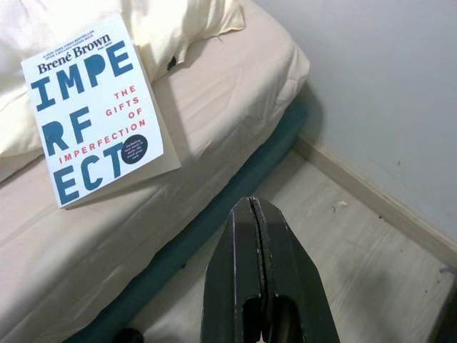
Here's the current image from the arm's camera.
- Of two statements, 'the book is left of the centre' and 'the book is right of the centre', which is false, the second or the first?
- The second
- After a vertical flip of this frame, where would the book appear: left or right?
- Left
